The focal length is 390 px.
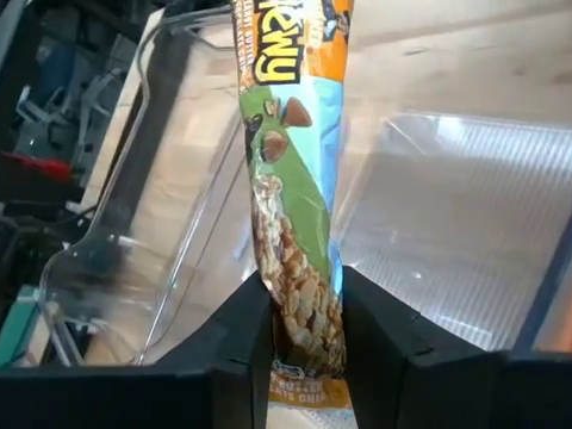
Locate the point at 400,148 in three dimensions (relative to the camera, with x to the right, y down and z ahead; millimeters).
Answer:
(75, -44, 260)

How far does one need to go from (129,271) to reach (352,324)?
407 mm

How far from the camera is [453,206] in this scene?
0.752 feet

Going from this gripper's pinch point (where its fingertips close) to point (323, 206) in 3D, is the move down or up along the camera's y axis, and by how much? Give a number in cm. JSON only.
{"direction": "up", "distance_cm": 2.1}

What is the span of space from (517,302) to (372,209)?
9.7 cm

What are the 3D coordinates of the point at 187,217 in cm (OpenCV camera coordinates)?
(-10.1, 0.3, 39.2)

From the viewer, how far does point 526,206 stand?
0.676 ft

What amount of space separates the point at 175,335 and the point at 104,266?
157 mm

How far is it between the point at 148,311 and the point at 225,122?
0.211m

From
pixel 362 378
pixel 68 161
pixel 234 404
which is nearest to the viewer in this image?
pixel 234 404

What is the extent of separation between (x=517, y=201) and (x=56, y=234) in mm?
461

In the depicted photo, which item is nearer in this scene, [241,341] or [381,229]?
[241,341]

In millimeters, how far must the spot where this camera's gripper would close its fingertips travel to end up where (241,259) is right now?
219

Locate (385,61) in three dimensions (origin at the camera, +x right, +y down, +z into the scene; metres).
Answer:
(0.072, -0.112, 0.287)

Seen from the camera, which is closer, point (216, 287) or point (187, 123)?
point (216, 287)

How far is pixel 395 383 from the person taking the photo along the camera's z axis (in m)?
0.064

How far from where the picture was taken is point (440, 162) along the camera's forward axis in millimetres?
242

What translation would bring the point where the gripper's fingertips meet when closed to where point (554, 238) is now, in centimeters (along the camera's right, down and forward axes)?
(12.8, -0.7, 8.7)

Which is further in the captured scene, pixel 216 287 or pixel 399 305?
pixel 216 287

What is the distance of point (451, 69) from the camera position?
25.3 cm

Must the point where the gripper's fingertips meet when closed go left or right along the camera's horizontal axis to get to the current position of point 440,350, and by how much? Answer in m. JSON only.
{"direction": "right", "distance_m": 0.021}

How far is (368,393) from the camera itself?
2.98 inches

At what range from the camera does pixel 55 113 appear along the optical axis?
271.1cm

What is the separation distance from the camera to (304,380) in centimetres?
9.9

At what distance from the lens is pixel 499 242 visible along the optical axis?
20.9 centimetres

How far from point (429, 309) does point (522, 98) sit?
0.418ft

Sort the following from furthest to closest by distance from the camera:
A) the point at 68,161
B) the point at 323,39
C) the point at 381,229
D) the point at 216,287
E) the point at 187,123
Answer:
the point at 68,161 → the point at 187,123 → the point at 216,287 → the point at 381,229 → the point at 323,39
